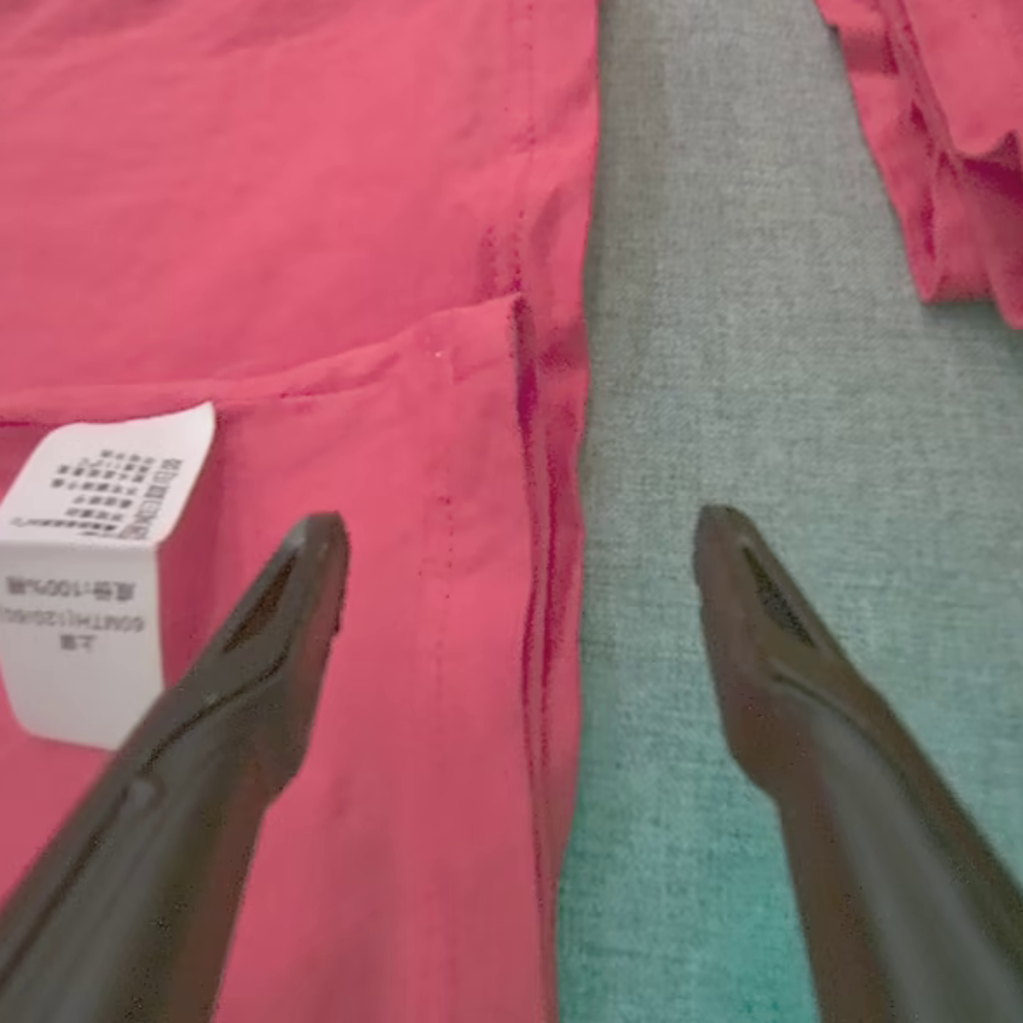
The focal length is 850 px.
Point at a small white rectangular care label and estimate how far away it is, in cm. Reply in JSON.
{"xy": [91, 564], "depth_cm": 11.4}
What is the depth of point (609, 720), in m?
0.125
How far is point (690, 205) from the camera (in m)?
0.162
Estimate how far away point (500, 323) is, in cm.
12.9
